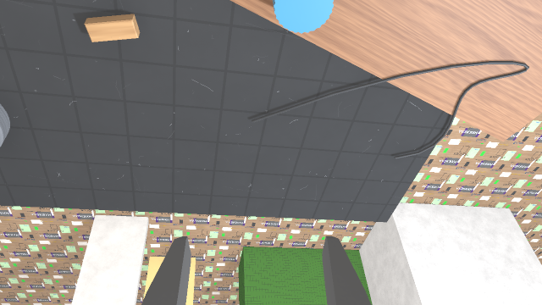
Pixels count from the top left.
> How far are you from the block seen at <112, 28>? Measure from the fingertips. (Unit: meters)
The block seen at <112, 28> is 0.300m away.
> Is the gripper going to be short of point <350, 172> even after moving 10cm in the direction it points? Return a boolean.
true
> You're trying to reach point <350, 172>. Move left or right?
Easy: right.
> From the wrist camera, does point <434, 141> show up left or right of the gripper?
The answer is right.
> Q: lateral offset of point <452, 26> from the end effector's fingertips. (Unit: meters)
Roughly 0.183m right.
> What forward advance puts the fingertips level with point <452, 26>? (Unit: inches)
Close to 11.3in.
